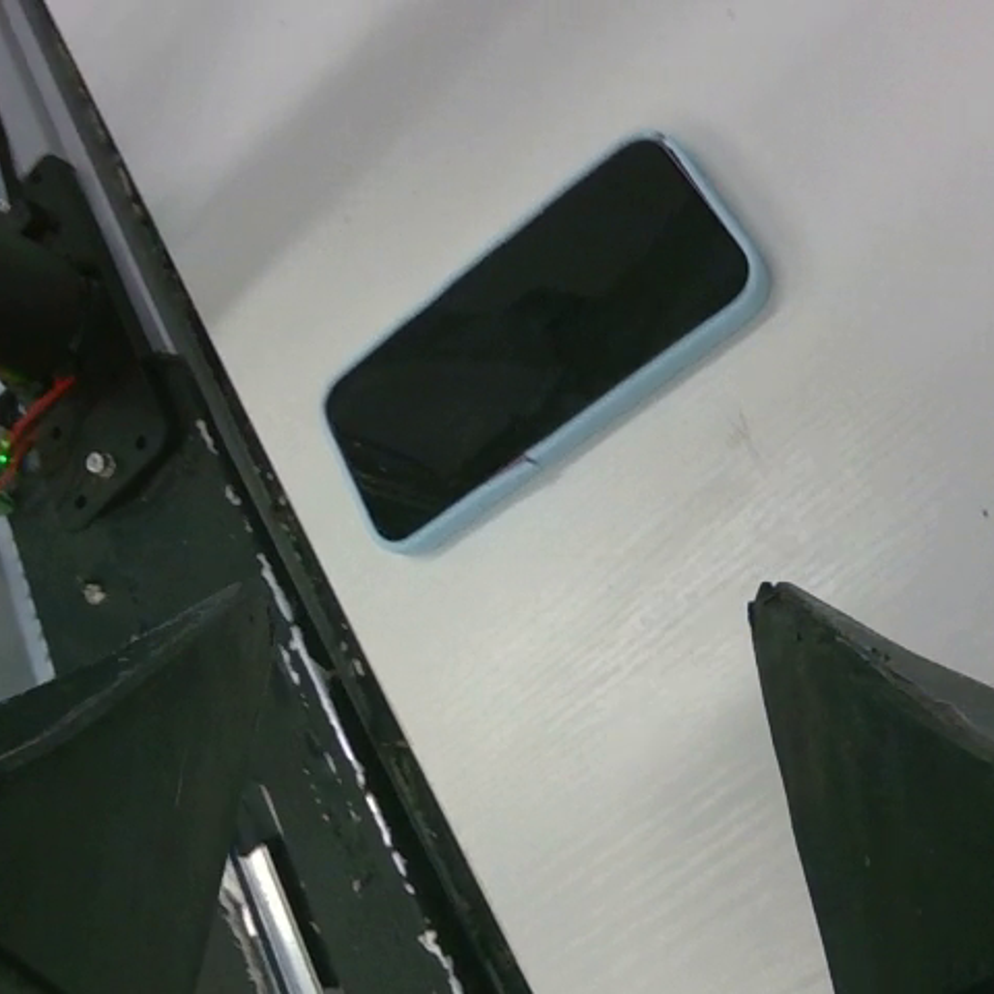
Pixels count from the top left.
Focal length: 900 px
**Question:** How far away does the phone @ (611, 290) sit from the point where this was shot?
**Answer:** approximately 27.4 cm

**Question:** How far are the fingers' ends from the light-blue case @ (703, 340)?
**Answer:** approximately 13.9 cm

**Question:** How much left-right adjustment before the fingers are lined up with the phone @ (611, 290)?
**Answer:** right by 3.0 cm

